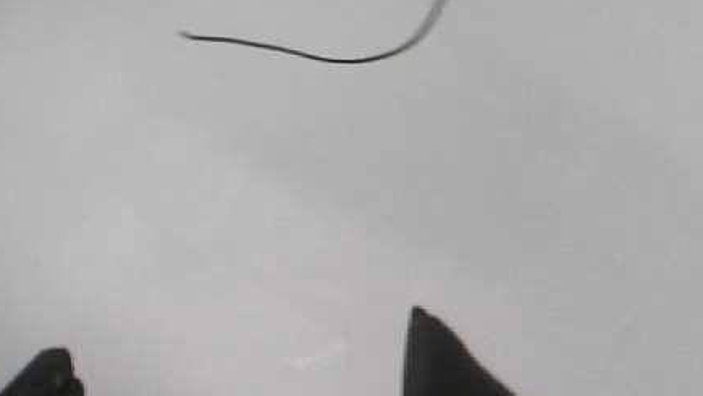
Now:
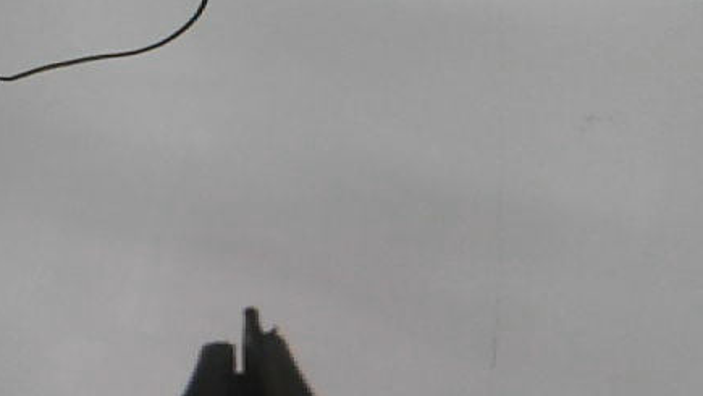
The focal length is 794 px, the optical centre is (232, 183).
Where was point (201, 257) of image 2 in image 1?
[314, 276]
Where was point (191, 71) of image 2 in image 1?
[375, 102]
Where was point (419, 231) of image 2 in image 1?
[540, 342]
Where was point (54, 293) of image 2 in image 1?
[160, 249]
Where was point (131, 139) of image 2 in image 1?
[289, 142]
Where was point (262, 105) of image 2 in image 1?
[434, 163]
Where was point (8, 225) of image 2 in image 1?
[140, 171]
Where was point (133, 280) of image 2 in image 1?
[241, 269]
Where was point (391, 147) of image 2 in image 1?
[548, 255]
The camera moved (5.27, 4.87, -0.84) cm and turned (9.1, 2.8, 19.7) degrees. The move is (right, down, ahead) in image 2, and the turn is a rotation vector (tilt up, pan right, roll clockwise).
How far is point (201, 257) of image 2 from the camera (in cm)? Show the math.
In image 1: (314, 276)
Lens distortion: small
With the camera's turn undone = (314, 276) rotated by (-9.1, -2.8, -19.7) degrees = (326, 376)
Disparity in x = 326 - 201 = 125 px
Pixels from centre = 326 - 232 = 94 px
Depth = (focal length * move right - pixels from centre * move ahead) / disparity = (794 * 5.27 - 94 * (-0.84)) / 125 = (4184.38 - (-78.96)) / 125 = 4263.34 / 125 = 34.1 cm
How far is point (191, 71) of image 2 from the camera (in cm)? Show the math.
In image 1: (375, 102)
Lens distortion: small
With the camera's turn undone = (375, 102) rotated by (-9.1, -2.8, -19.7) degrees = (321, 190)
Disparity in x = 321 - 191 = 130 px
Pixels from centre = 321 - 232 = 89 px
Depth = (focal length * move right - pixels from centre * move ahead) / disparity = (794 * 5.27 - 89 * (-0.84)) / 130 = (4184.38 - (-74.76)) / 130 = 4259.14 / 130 = 32.8 cm
